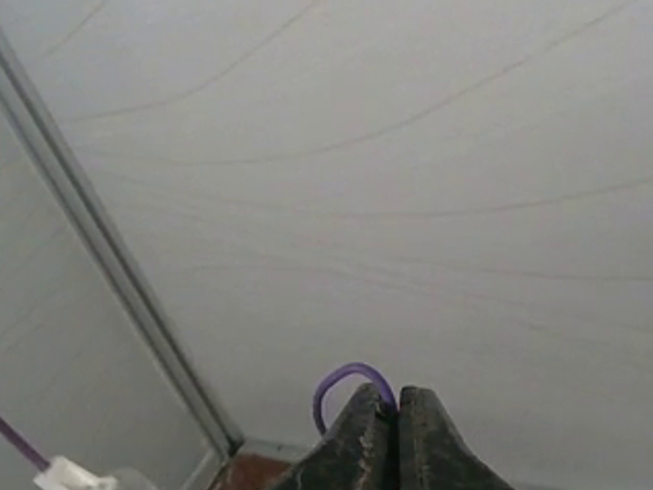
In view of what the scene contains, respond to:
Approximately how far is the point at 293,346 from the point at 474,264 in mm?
285

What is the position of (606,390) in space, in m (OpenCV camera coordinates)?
(0.238, 0.123, 0.661)

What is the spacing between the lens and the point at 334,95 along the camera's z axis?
0.643 metres

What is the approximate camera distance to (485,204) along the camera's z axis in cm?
62.0

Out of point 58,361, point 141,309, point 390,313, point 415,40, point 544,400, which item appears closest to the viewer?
point 415,40

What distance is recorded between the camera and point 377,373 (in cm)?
82.3

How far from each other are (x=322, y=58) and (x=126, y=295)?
18.12 inches

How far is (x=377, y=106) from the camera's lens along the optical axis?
62.5 cm

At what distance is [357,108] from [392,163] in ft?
0.170

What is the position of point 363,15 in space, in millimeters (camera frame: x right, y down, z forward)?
(27, -162, 586)

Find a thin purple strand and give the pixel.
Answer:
[353,367]

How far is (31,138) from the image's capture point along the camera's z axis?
888 millimetres

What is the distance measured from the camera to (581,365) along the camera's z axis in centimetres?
66.1

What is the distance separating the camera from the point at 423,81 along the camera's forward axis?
58.8 centimetres

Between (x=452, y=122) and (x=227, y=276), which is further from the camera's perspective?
(x=227, y=276)

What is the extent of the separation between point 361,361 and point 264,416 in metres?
0.231

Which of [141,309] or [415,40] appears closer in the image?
[415,40]

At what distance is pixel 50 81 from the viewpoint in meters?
0.843
